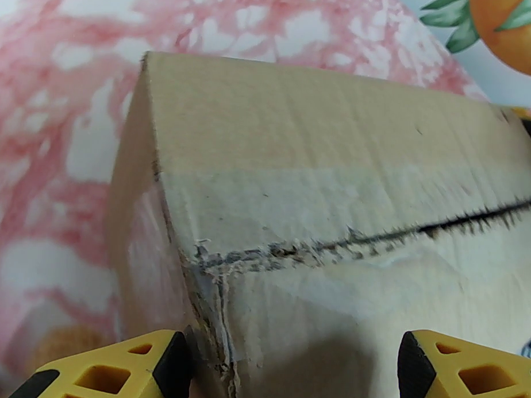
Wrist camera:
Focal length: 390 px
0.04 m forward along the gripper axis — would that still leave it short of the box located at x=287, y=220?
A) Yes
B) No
B
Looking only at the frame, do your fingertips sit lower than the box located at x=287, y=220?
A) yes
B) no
A
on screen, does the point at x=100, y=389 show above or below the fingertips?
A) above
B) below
B
